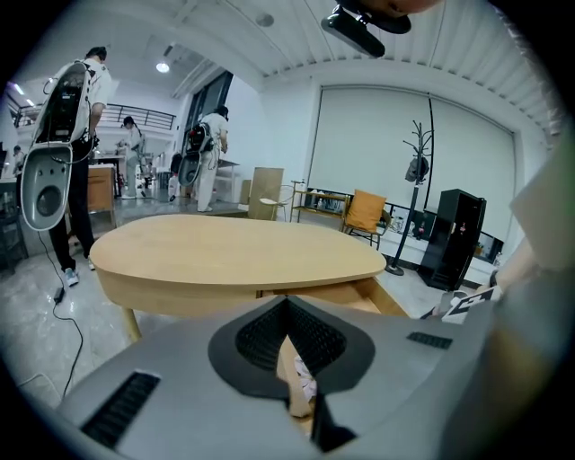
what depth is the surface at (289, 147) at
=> The surface at (289, 147) sits about 6.6ft away.
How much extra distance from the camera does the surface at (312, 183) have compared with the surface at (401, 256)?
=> Roughly 2.2ft farther from the camera.
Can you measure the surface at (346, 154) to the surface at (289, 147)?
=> Looks like 2.9ft.
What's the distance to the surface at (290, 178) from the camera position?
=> Approximately 6.8ft.
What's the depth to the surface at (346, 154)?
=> Close to 5.9ft.
